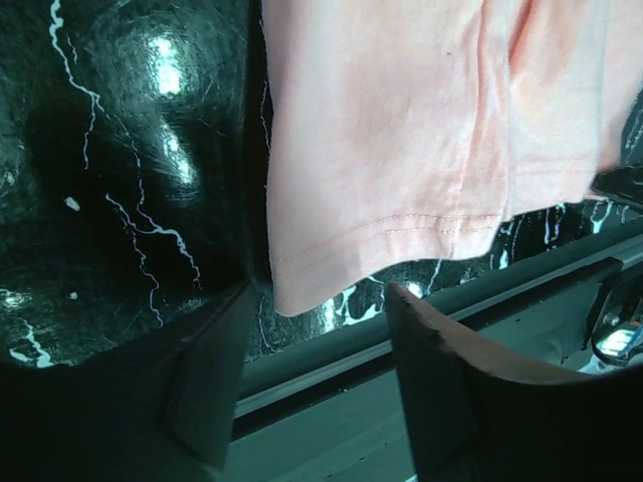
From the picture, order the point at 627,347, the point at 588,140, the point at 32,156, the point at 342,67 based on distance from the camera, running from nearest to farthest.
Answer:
the point at 32,156 < the point at 342,67 < the point at 588,140 < the point at 627,347

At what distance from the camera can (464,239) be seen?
0.573 ft

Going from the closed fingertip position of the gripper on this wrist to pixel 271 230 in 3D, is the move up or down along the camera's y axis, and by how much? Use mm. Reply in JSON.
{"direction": "up", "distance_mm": 24}

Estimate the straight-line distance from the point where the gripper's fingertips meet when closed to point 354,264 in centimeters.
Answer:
1.9

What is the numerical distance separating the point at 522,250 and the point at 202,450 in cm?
22.2

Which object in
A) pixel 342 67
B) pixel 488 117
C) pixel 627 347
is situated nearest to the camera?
pixel 342 67

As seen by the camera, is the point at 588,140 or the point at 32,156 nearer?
the point at 32,156

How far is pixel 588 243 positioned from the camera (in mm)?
300

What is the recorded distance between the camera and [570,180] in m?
0.218

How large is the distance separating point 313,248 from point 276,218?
0.019 metres

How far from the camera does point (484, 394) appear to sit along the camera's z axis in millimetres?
60

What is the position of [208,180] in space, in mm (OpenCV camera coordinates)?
(-37, -21, 128)

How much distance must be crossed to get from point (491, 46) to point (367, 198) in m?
0.071

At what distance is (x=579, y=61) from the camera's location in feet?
0.571

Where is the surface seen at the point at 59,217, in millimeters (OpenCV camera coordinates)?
(-75, -8, 110)

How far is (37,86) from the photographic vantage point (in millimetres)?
97

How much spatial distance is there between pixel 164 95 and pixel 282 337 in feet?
0.351

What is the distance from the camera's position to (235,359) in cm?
12.5

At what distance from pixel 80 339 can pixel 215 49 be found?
102 millimetres

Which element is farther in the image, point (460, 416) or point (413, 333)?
point (413, 333)

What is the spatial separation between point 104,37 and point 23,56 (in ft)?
0.062

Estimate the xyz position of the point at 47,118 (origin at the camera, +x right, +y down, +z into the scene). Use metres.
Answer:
(-0.071, -0.033, 0.100)

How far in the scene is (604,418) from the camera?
1.56 inches

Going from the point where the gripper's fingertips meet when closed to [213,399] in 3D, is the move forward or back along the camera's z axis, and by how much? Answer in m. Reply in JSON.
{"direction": "back", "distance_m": 0.048}

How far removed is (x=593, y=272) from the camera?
318 mm

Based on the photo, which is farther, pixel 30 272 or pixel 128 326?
pixel 128 326

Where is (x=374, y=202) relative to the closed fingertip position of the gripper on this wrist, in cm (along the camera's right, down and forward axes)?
(2.2, -3.5, 0.1)
